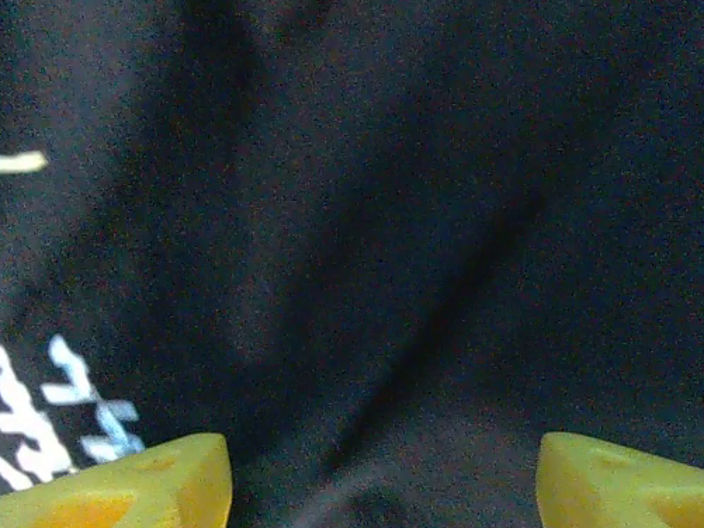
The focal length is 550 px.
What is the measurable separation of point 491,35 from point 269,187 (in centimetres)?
5.2

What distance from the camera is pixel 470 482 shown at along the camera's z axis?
10.9 cm

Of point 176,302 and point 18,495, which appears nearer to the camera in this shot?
point 18,495

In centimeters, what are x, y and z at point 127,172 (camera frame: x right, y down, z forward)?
(-4.0, -1.6, 9.9)

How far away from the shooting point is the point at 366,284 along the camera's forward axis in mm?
109

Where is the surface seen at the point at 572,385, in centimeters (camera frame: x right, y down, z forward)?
(4.4, 2.4, 10.8)

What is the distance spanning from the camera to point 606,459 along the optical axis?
0.255ft

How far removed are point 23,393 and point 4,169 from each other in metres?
0.039

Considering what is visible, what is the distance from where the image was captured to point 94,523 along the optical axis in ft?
0.247

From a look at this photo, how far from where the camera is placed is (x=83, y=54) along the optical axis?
0.098 meters

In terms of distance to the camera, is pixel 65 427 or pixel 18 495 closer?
pixel 18 495

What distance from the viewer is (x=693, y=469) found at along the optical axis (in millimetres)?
73

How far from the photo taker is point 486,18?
0.105 m

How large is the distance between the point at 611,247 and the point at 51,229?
10.3 centimetres

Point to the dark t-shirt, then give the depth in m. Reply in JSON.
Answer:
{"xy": [401, 223], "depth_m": 0.108}

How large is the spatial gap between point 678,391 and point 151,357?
0.099m

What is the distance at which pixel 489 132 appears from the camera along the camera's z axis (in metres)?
0.107
